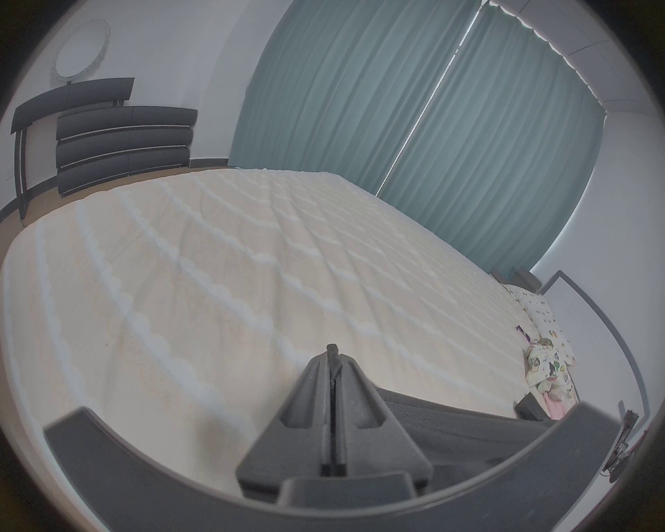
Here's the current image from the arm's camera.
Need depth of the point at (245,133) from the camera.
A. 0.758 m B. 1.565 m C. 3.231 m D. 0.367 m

B

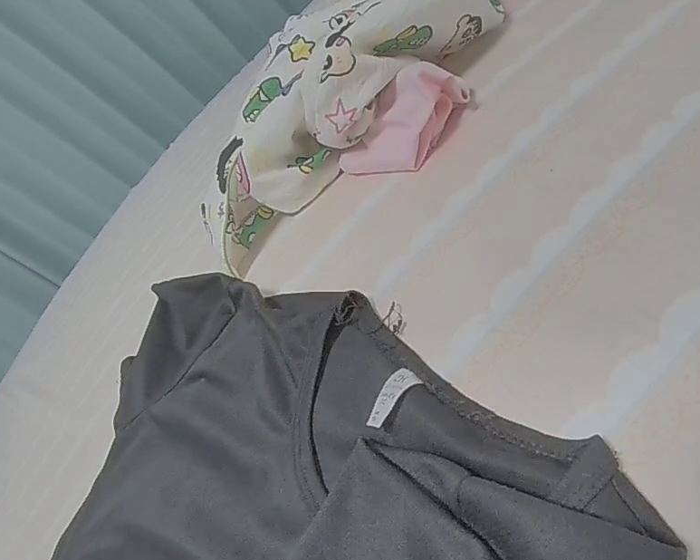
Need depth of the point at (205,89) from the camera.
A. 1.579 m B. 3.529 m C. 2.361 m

A

